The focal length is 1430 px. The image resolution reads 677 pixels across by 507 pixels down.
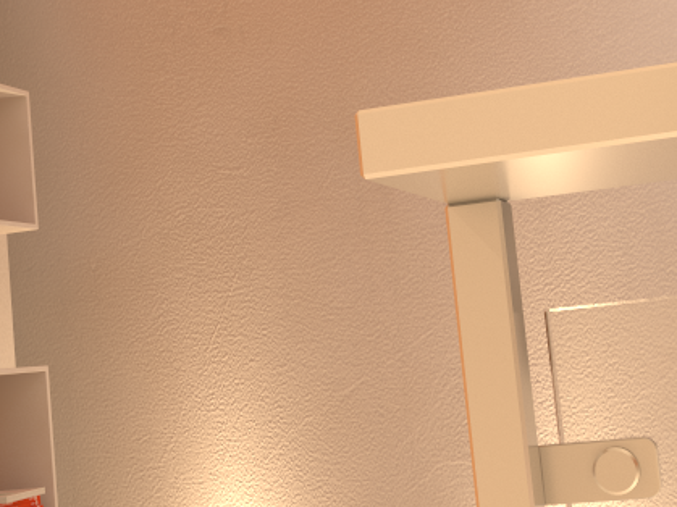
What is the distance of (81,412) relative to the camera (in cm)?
496

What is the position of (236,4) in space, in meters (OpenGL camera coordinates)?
(-0.35, 0.85, -4.84)

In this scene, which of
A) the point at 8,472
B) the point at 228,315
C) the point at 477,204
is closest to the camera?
the point at 477,204

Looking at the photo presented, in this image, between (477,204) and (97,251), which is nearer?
(477,204)

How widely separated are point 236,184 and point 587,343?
13.4ft

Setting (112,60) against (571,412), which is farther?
(112,60)

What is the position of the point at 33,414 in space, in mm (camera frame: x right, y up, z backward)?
(-852, -447, -4059)

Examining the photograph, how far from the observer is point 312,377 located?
470 cm

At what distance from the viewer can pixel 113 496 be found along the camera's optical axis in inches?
193

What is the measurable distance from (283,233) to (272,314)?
0.88 feet

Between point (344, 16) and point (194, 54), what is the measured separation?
0.55 meters

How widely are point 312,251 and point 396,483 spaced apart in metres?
0.80

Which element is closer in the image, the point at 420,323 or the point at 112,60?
the point at 420,323

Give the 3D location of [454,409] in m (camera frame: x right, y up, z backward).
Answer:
(0.37, -0.49, -4.54)

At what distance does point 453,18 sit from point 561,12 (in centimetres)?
35

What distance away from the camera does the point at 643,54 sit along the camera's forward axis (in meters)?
4.39

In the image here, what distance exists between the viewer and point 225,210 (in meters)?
4.82

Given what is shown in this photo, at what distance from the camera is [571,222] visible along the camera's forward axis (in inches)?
175

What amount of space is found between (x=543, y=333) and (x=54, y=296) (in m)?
1.72

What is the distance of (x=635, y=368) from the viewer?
2.45ft

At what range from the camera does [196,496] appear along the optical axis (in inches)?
189

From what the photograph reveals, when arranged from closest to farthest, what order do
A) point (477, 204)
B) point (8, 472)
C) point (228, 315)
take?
point (477, 204) < point (8, 472) < point (228, 315)

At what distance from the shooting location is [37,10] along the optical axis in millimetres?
5084
